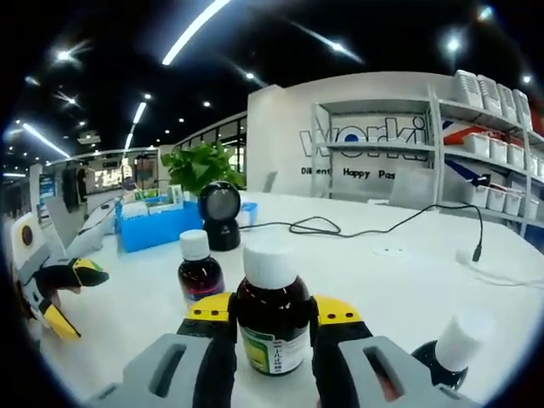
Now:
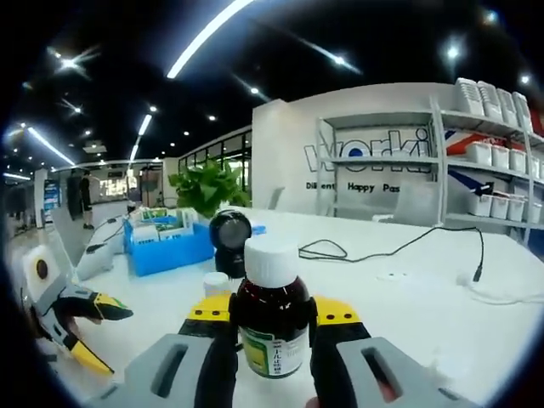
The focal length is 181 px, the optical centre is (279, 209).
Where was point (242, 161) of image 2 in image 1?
[237, 147]
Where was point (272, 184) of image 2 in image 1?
[267, 169]
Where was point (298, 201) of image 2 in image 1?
[293, 185]
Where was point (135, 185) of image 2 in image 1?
[130, 174]
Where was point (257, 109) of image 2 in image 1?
[252, 94]
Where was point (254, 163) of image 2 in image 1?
[249, 149]
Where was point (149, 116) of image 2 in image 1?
[143, 104]
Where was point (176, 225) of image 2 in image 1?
[166, 202]
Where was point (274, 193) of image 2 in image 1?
[269, 177]
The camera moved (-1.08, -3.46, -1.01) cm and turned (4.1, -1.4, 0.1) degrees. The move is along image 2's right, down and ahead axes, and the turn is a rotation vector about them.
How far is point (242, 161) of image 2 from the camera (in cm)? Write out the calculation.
Match in image 1: (237, 147)
Lens distortion: small
With the camera's turn undone = (237, 147) rotated by (-4.1, 1.4, -0.1) degrees = (242, 162)
Parallax in y = 162 − 161 = 1 px, too small to triangulate
Depth by eye ≈ 455.5 cm
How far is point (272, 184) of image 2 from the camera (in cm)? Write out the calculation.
Match in image 1: (267, 169)
Lens distortion: small
With the camera's turn undone = (267, 169) rotated by (-4.1, 1.4, -0.1) degrees = (272, 182)
Parallax in y = 182 − 184 = -2 px, too small to triangulate
Depth by eye ≈ 326.6 cm
